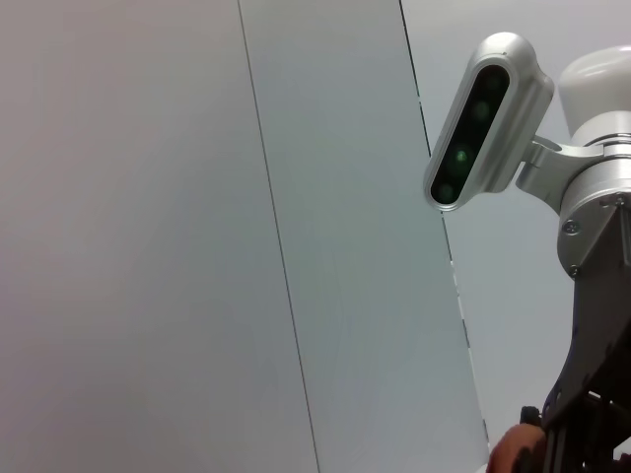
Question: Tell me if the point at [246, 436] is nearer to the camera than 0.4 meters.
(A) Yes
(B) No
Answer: B

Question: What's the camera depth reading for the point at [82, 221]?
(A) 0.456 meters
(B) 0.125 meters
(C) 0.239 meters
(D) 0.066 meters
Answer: A

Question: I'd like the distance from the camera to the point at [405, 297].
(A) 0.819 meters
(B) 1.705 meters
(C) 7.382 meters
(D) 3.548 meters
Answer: A

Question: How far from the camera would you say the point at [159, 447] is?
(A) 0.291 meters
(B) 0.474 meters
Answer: B

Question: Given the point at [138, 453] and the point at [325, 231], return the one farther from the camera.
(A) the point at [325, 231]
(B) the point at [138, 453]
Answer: A

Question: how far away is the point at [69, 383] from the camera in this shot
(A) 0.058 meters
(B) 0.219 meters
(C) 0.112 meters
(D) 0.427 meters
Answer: D

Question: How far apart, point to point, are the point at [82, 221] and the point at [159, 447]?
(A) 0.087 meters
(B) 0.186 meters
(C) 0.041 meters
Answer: B

